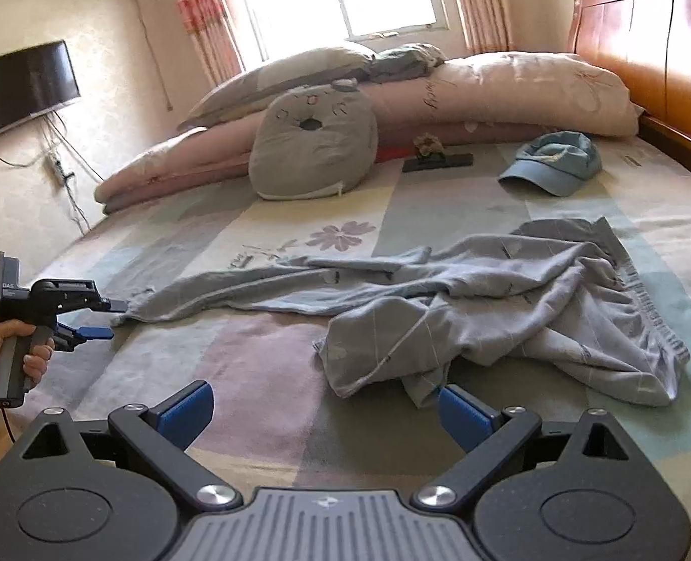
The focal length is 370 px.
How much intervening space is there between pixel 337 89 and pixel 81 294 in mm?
740

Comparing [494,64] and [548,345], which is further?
[494,64]

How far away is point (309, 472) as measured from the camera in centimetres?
27.0

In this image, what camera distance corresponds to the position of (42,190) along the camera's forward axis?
144.9cm

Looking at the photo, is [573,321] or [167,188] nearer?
[573,321]

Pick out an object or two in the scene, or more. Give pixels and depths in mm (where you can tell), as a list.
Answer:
- wooden headboard [667,51]
- grey cat-face cushion [315,142]: 801 mm
- wall TV [22,89]
- blue cap [554,162]: 590 mm
- grey-blue garment [481,302]: 334 mm

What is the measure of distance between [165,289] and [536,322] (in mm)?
501

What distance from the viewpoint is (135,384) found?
0.404m

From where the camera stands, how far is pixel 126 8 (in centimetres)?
184.9

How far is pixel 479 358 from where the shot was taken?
292 millimetres

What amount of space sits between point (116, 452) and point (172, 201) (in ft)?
3.894

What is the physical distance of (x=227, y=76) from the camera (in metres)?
2.374

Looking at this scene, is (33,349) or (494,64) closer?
(33,349)

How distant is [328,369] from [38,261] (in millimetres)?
1903

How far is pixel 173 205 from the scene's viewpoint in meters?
1.055

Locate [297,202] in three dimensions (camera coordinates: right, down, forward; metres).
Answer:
(-0.101, -0.166, 0.783)

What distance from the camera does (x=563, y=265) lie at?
1.222 ft

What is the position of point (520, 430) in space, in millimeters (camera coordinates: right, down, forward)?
(43, 36, 79)
